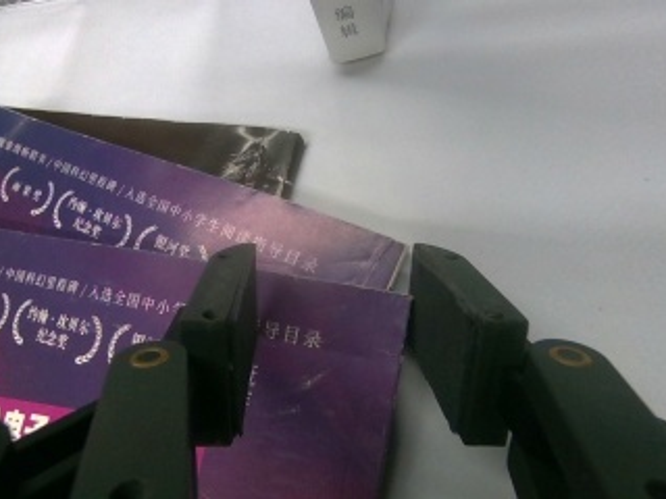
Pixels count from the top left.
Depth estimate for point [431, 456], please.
10.5 cm

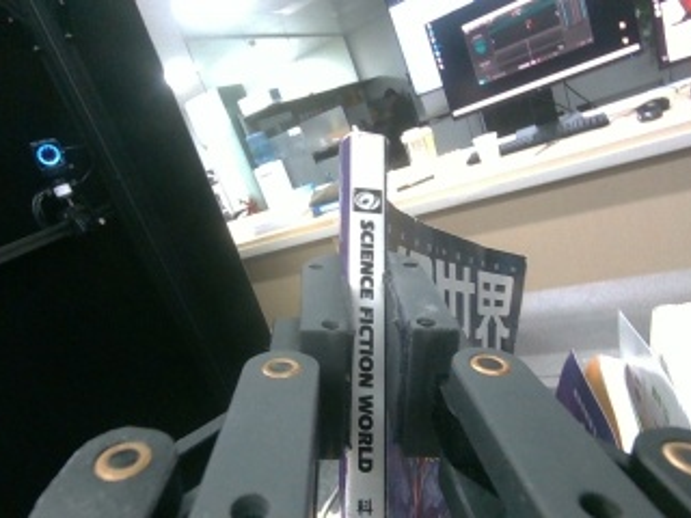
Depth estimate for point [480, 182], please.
141.6 cm

